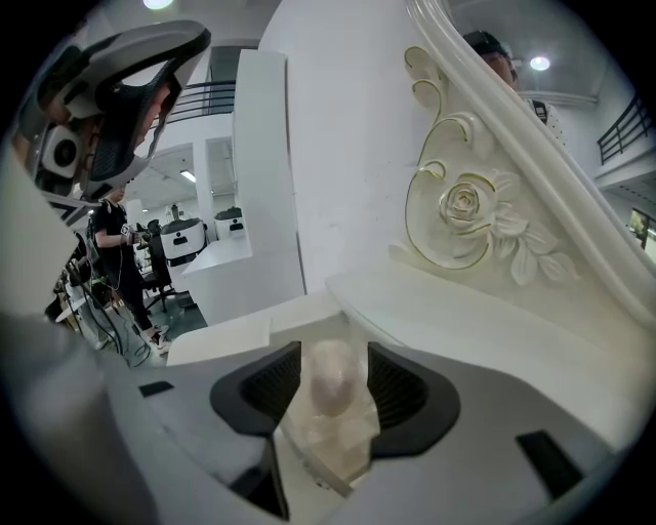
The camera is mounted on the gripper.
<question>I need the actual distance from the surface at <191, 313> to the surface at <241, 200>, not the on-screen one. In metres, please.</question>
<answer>Looks like 1.824m.</answer>
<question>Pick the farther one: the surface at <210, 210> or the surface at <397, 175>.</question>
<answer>The surface at <210, 210> is more distant.</answer>
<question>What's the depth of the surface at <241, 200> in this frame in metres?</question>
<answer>About 0.616m.</answer>
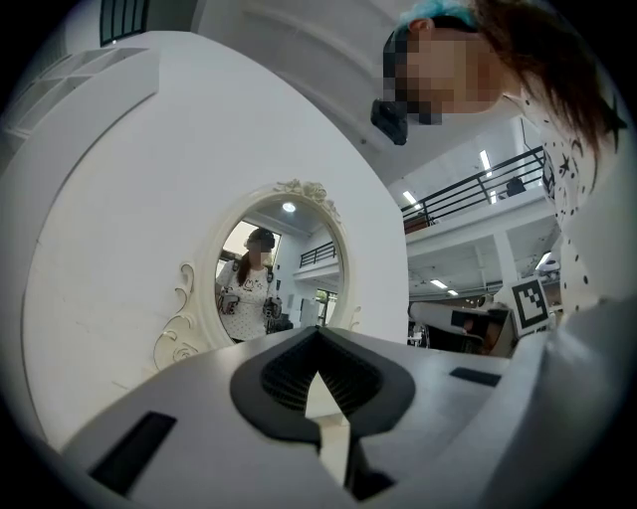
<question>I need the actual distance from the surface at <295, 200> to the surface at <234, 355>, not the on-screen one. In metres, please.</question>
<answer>Looks like 0.549m.</answer>
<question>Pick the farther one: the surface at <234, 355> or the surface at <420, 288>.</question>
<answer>The surface at <420, 288> is more distant.</answer>
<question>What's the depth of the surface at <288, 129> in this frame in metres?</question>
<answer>About 0.635m.</answer>
